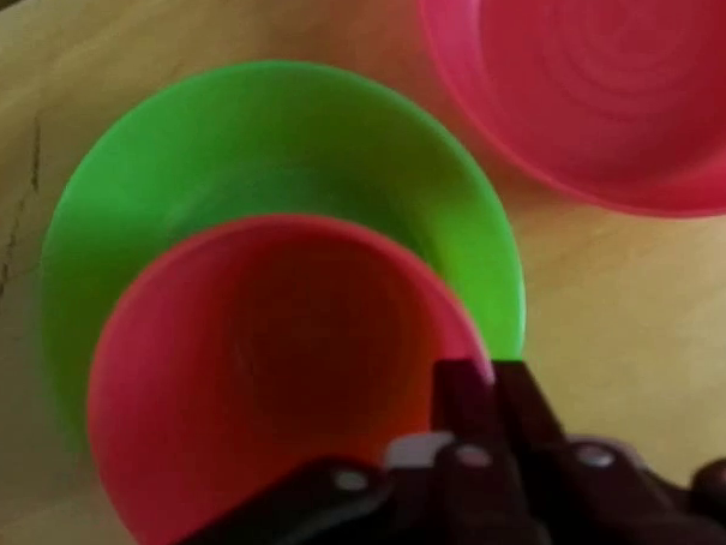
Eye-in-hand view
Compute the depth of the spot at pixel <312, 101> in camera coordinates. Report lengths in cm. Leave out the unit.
22

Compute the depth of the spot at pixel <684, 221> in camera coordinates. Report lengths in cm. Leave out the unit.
25

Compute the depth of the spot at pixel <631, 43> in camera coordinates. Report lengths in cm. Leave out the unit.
25

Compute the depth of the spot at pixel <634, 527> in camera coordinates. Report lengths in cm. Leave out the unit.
10

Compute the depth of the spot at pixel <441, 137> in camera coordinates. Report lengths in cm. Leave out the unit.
21

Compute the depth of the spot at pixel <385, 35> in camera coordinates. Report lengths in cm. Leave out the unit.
26

